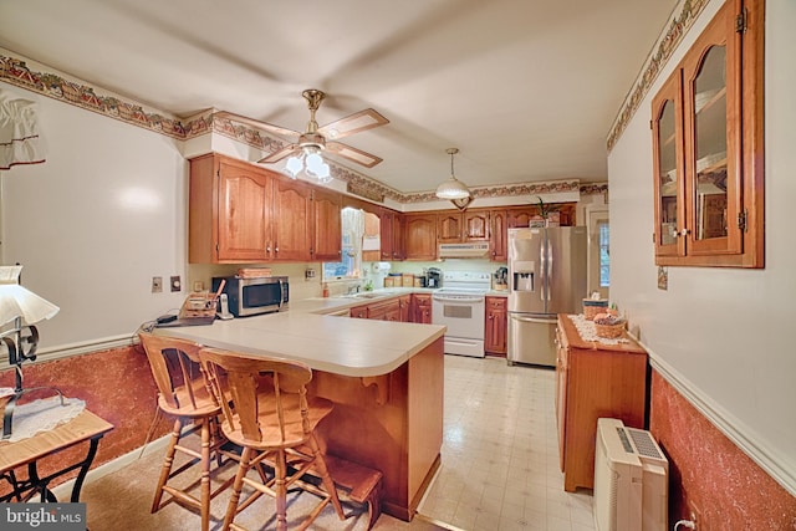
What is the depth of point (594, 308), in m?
2.52
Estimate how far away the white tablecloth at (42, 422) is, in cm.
140.8
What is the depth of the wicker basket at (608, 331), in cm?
190.7
